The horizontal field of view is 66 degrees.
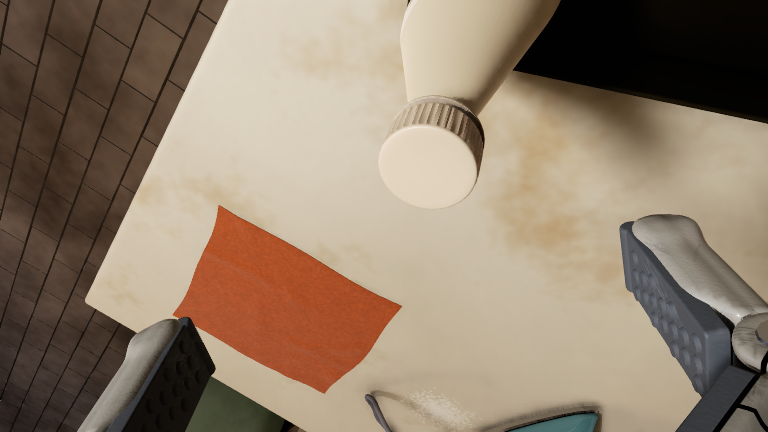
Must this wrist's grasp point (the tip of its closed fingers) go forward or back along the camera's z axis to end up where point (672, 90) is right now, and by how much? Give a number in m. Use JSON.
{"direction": "forward", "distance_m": 0.240}

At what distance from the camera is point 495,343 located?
63.8 centimetres

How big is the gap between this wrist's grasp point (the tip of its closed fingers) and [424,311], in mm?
514

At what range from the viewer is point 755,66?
40.0 cm

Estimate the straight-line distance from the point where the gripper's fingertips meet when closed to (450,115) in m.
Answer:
0.09

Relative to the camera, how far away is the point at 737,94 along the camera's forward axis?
1.229ft

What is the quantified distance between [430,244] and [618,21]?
0.854 ft

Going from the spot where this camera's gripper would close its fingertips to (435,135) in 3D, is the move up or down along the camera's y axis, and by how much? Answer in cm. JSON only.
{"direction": "up", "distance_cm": 4.3}

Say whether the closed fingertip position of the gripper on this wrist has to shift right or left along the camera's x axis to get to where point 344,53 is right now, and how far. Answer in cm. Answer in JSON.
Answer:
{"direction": "left", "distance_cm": 3.5}

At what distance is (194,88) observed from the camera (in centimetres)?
52.6

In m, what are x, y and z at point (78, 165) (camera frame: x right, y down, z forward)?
(-0.960, -0.159, 1.858)

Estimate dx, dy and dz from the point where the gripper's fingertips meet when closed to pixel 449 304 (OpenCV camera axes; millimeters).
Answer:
(65, 75, 490)

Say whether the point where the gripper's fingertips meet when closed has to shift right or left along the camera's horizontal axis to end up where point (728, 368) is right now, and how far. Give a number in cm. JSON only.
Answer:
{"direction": "right", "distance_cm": 4.2}

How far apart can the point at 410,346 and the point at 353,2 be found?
0.39m

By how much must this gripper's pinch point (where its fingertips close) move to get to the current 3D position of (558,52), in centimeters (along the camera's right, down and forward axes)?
(11.2, -12.7, 26.6)

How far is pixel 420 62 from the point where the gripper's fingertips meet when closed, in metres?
0.15

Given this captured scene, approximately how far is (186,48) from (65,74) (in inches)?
16.25

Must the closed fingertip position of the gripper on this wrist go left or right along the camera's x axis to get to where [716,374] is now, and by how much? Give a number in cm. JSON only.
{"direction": "right", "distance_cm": 4.6}

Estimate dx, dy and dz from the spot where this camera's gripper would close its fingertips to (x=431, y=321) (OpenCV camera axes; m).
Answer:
(0.048, 0.097, 0.513)

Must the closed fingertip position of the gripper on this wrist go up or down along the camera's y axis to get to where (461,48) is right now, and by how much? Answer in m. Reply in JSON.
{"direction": "up", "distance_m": 0.084}
